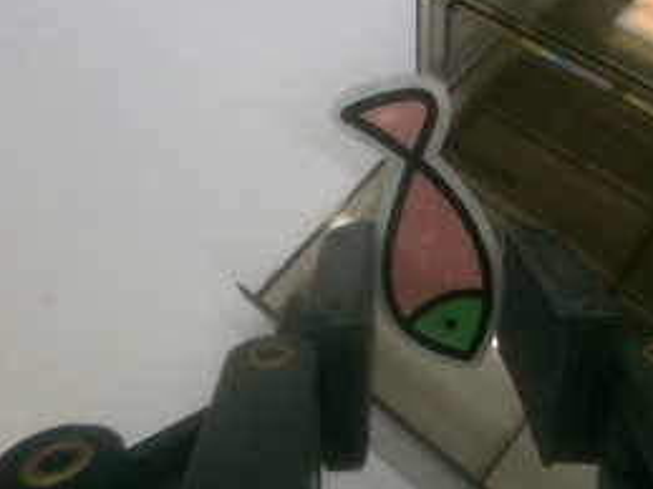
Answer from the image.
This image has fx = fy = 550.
> depth from camera for point (238, 301)
Give it in cm. Roughly is fine. Leave out the unit.
18
> depth from camera for point (591, 396)
Give it in cm. Roughly is fine. Leave out the unit.
7
> depth from camera for point (480, 104)
Give it in cm. Roughly is fine. Leave out the unit.
20
> depth from camera for point (137, 475)
Give it in cm. Roughly is fine. Leave out the unit.
6
> depth from camera for point (447, 407)
Give it in cm. Roughly is fine. Leave out the unit.
16
> depth from camera for point (152, 467)
Give it in cm. Roughly is fine. Leave out the unit.
7
> What depth would a depth sensor at the camera report for point (356, 240) in cm? Roughly is fine. Leave out the unit.
9
